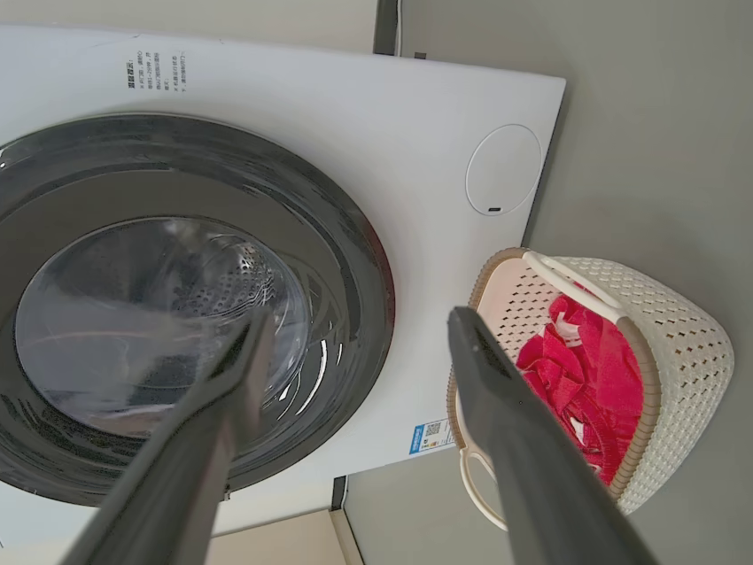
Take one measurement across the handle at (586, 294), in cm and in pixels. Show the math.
Actual span ≈ 10.0 cm
Endpoints: (524, 252), (622, 318)
Span in pixels = sqrt((622 - 524)^2 + (318 - 252)^2) = 118 px
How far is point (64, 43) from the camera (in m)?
0.330
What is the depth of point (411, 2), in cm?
83.3
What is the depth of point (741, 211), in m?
0.350
